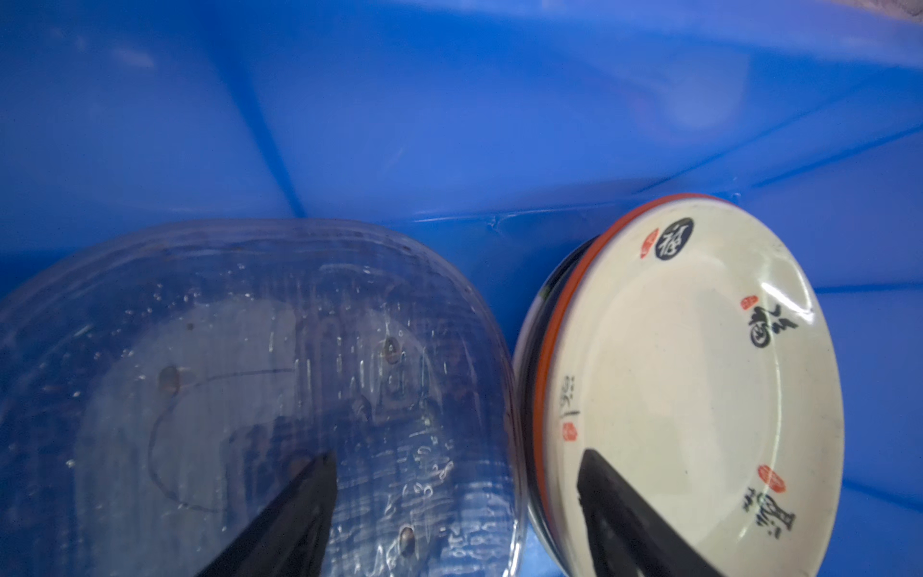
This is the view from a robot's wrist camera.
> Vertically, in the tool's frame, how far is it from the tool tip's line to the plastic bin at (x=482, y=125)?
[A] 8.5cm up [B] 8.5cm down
A
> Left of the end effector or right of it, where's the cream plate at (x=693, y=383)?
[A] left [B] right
B
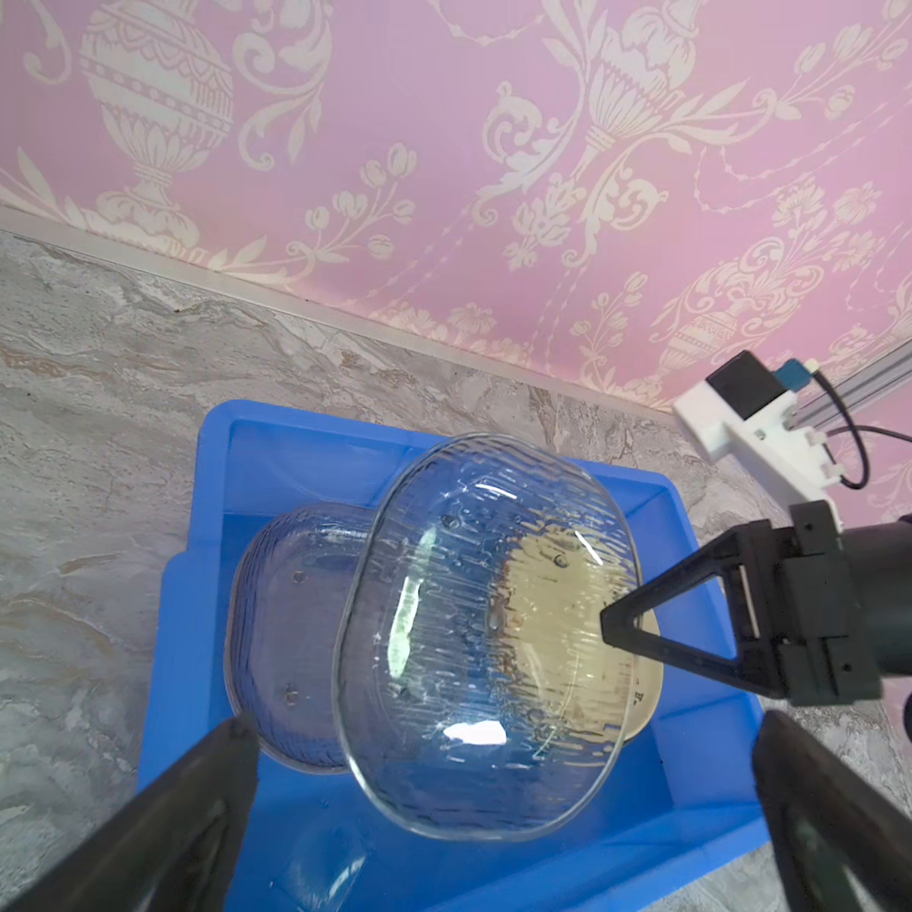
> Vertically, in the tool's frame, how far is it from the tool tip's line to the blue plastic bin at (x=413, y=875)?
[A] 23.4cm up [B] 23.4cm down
B
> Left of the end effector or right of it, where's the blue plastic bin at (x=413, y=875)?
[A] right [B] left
B
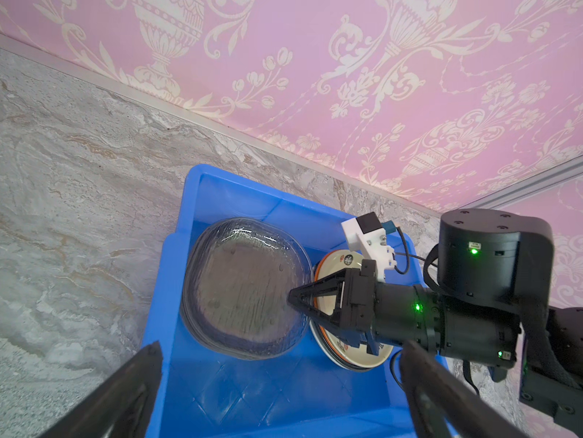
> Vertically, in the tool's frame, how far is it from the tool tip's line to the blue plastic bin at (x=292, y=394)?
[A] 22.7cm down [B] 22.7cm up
A
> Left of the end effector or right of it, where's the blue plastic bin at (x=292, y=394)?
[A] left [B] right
B
